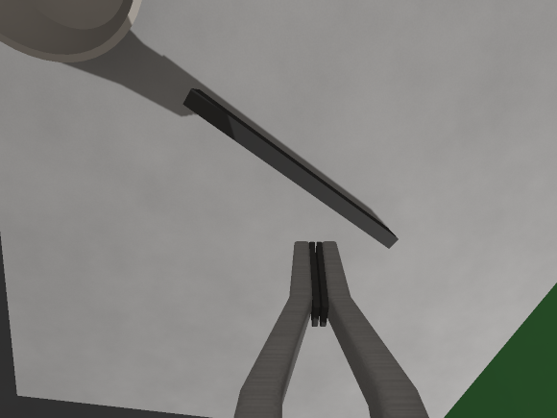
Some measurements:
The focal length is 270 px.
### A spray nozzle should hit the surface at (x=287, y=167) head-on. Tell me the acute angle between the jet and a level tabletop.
89 degrees.

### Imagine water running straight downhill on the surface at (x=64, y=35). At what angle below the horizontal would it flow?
53 degrees.

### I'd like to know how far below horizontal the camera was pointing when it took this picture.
69 degrees.

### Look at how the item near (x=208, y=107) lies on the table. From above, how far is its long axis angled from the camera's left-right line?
35 degrees.

